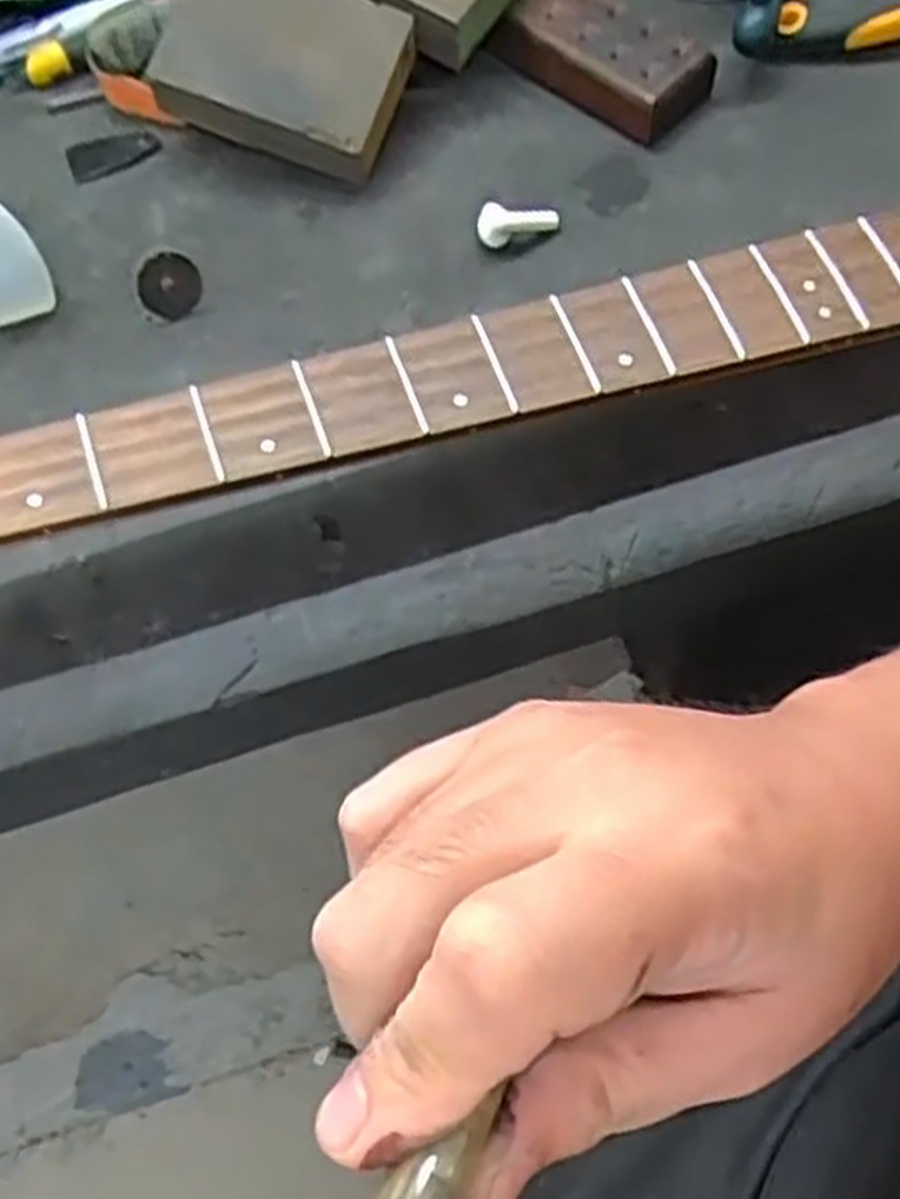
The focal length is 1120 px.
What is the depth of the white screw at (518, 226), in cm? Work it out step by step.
Edges: (475, 223), (559, 233)
Actual size ~ 3.7 cm
Size in the image = sqrt((559 - 475)**2 + (233 - 223)**2) = 85 px
Depth = focal length * actual size / size in the image = 1120 * 3.7 / 85 = 48.8 cm
